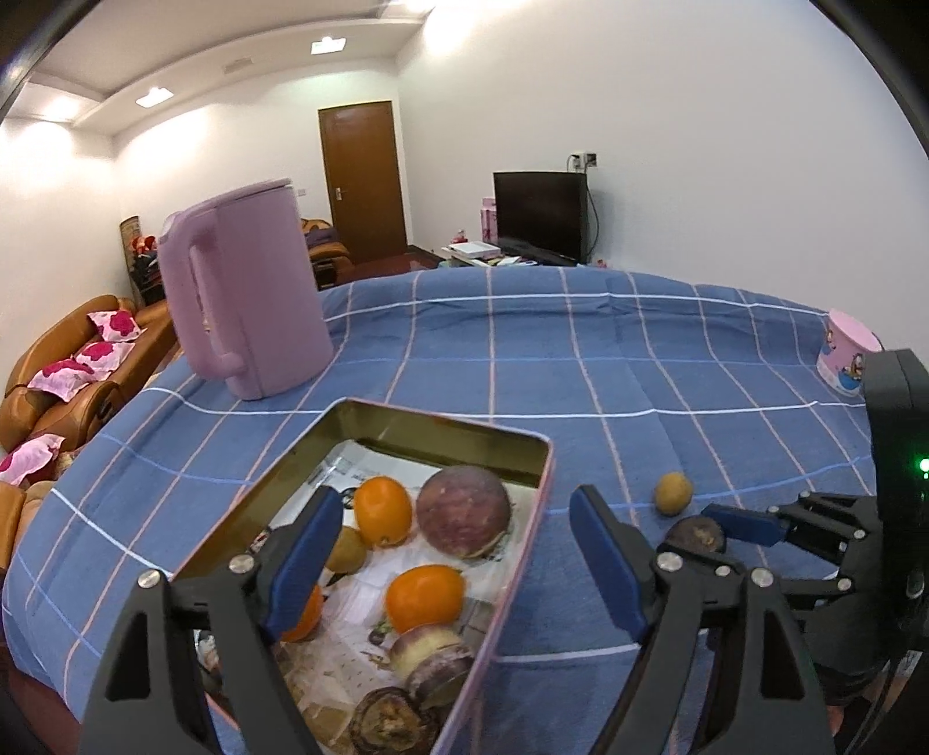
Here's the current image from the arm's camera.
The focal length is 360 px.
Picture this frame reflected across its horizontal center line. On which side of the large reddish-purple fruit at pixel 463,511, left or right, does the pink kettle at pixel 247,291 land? left
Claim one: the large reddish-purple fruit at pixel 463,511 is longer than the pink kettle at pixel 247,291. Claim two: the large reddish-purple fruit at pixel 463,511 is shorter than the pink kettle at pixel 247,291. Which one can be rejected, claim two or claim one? claim one
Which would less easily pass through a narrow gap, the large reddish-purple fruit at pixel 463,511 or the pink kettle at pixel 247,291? the pink kettle
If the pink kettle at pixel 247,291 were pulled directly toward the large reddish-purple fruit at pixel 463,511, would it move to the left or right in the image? right
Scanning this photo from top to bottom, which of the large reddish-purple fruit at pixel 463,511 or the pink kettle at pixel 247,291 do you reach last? the large reddish-purple fruit
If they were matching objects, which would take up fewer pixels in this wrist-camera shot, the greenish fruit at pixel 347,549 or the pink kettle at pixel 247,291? the pink kettle
